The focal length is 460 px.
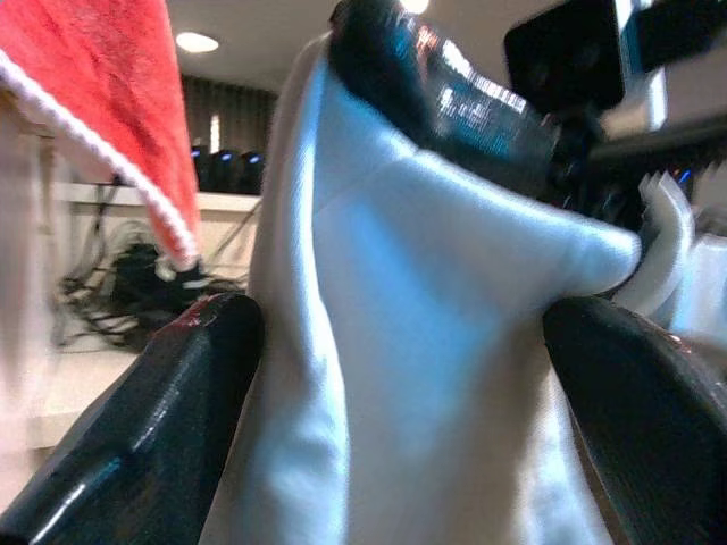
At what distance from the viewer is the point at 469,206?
85 mm

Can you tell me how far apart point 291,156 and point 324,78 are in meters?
0.015

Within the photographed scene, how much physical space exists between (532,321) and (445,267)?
0.024 meters

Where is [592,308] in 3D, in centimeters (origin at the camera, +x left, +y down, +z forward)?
(-4.2, 0.6, 8.6)

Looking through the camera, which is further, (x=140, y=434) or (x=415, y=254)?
(x=415, y=254)

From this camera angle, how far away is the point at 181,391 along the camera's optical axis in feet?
0.210

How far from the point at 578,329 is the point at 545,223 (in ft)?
0.069

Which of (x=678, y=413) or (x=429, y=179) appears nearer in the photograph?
(x=678, y=413)

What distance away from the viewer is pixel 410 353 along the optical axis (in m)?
0.091

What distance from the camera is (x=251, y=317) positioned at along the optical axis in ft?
0.285

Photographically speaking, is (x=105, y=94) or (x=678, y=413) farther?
(x=105, y=94)

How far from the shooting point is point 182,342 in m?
0.071

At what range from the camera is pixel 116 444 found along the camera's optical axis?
55 mm

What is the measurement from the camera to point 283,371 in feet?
0.276

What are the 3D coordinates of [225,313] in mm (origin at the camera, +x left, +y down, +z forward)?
(25, 7, 82)

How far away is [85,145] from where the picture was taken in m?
0.283

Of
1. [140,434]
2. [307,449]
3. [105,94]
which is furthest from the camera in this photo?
[105,94]

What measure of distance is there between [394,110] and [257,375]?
56 mm

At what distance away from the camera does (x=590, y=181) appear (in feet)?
0.423

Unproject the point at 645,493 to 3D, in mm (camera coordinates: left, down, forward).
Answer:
(-40, 32, 66)

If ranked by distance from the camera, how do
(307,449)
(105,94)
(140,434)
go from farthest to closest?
1. (105,94)
2. (307,449)
3. (140,434)

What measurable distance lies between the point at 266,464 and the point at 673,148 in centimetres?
12.3
